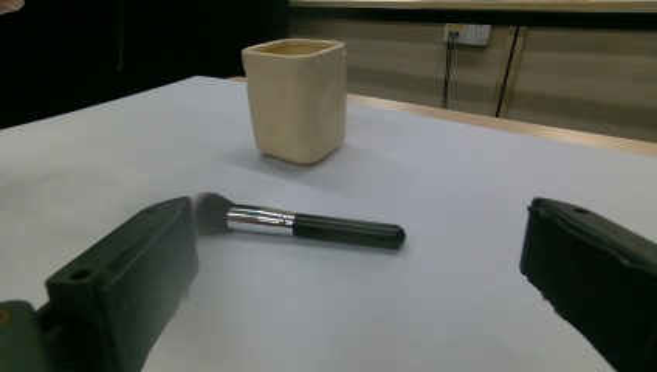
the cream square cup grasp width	95 millimeters
